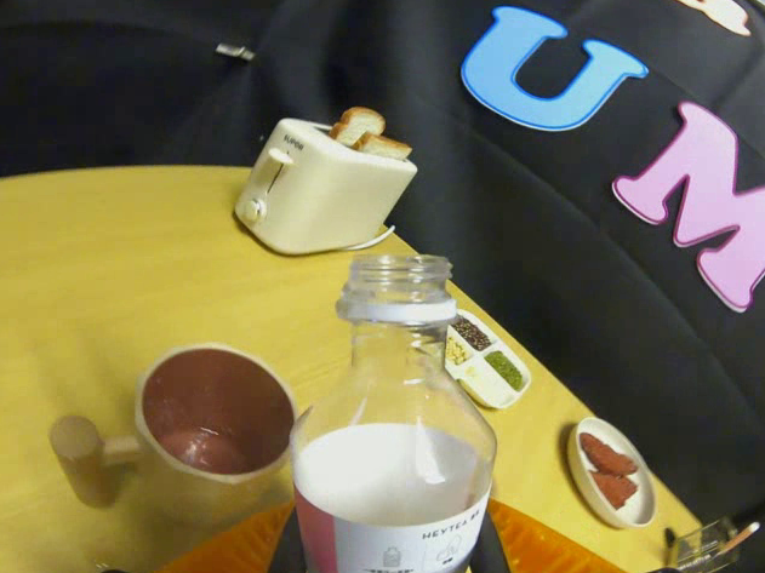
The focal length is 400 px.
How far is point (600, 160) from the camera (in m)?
0.559
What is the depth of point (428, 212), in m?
0.739
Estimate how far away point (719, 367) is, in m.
0.570
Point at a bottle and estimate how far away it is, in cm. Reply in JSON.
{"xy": [394, 435], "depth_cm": 9.4}
